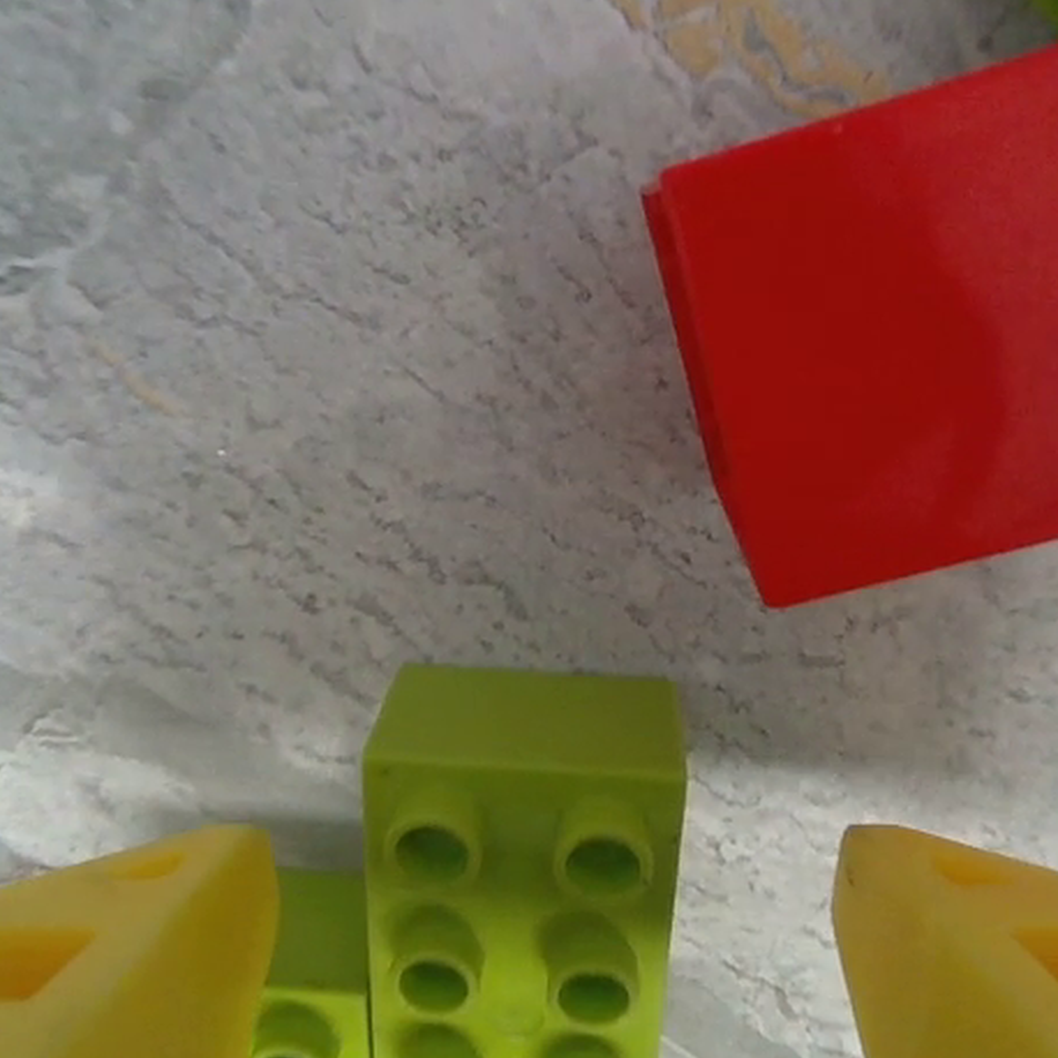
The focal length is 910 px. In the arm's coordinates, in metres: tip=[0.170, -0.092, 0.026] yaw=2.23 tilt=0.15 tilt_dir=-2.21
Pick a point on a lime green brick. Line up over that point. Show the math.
Lime green brick: pixel (525, 869)
Spot straight below the gripper: (553, 875)
Gap right in the picture ≈ -0.002 m
Gap up in the picture ≈ 0.002 m
Picture right, in the arm's axes = (cos(yaw), sin(yaw)) = (cos(2.23), sin(2.23)) = (-0.612, 0.790)
Picture up, in the arm's axes = (-sin(yaw), cos(yaw)) = (-0.790, -0.612)
Move = gap right × picture right + gap up × picture up = -0.002 × (-0.612, 0.790) + 0.002 × (-0.790, -0.612) = (0.000, -0.003) m
New position = tip + move = (0.170, -0.092) + (0.000, -0.003) = (0.170, -0.095) m
Length of the move = √(0.000² + (-0.003)²) = 0.003 m
Already lined up (within 0.02 m)? 0.003 < 0.02, so yes
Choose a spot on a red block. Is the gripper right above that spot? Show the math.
Red block: pixel (971, 329)
Spot straight below the gripper: (553, 875)
Gap right in the picture ≈ 0.028 m
Gap up in the picture ≈ 0.057 m
Picture right, in the arm's axes = (cos(yaw), sin(yaw)) = (cos(2.23), sin(2.23)) = (-0.612, 0.790)
Picture up, in the arm's axes = (-sin(yaw), cos(yaw)) = (-0.790, -0.612)
Move = gap right × picture right + gap up × picture up = 0.028 × (-0.612, 0.790) + 0.057 × (-0.790, -0.612) = (-0.062, -0.013) m
New position = tip + move = (0.170, -0.092) + (-0.062, -0.013) = (0.108, -0.105) m
Length of the move = √((-0.062)² + (-0.013)²) = 0.063 m
Lined up (within 0.02 m)? 0.063 ≥ 0.02, so no
